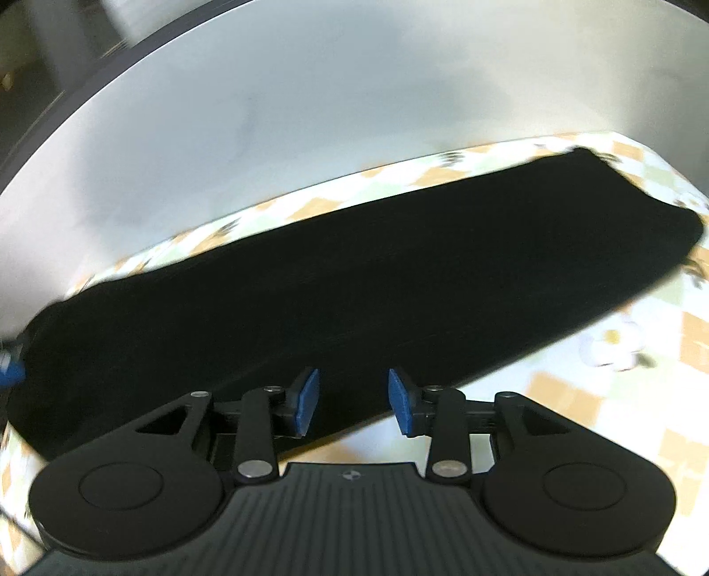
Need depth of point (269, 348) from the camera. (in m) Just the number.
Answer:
0.246
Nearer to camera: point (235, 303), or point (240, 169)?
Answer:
point (235, 303)
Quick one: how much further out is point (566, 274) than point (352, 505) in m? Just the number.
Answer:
0.171
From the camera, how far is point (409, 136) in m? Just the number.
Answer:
0.377
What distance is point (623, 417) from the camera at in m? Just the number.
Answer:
0.146
